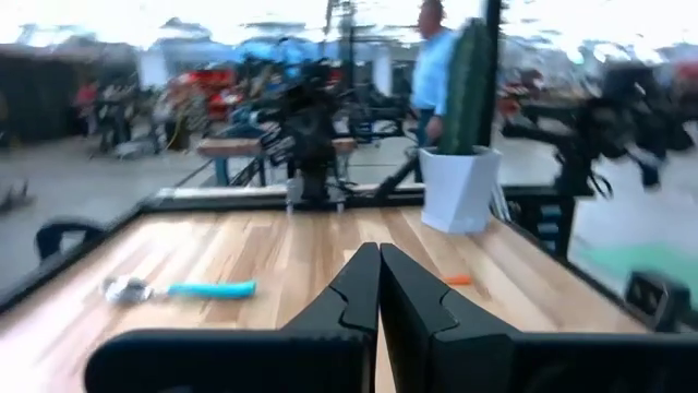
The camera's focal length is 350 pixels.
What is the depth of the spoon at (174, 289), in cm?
44.3
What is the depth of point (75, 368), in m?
0.320
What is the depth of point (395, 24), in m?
3.361
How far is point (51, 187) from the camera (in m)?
3.508
